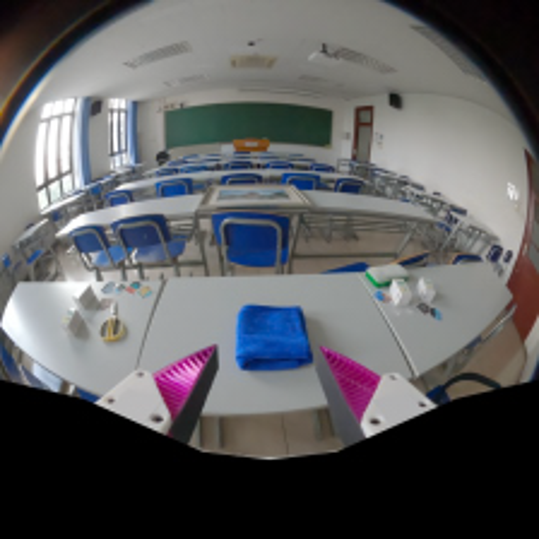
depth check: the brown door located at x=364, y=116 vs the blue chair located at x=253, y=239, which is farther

the brown door

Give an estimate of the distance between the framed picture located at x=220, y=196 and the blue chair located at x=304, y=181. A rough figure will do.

about 1.01 m

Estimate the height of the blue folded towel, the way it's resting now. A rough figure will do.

about 0.05 m

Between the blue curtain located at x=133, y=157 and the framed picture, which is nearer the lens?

the framed picture

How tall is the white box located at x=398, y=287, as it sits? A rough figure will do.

about 0.05 m

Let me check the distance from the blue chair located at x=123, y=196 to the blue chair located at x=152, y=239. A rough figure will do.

about 1.10 m

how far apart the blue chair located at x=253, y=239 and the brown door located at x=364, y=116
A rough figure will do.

about 6.88 m

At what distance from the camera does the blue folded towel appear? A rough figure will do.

about 0.40 m

